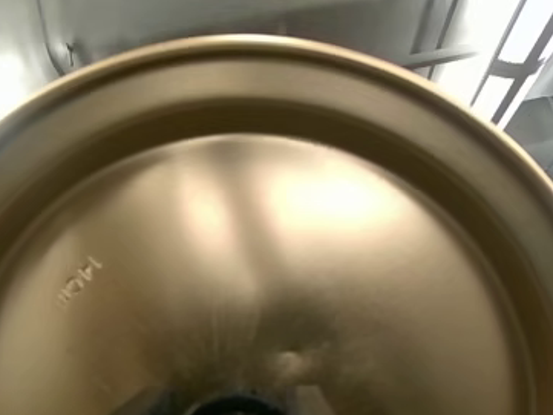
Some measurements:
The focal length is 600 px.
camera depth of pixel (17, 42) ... 75.9 inches
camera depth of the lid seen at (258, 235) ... 5.8 inches
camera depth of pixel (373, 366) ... 5.7 inches
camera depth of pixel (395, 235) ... 5.8 inches
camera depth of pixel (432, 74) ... 89.6 inches
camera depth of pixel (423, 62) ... 87.1 inches
